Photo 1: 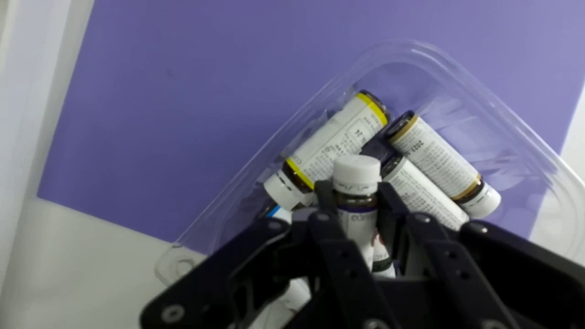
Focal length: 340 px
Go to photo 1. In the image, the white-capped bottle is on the right.
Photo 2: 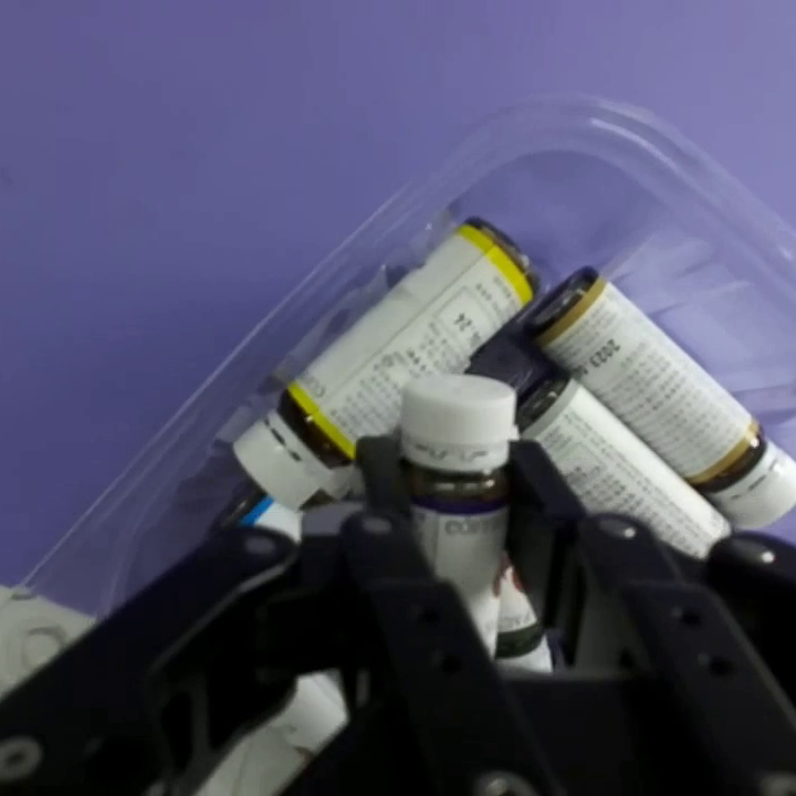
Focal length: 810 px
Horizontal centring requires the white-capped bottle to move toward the left.
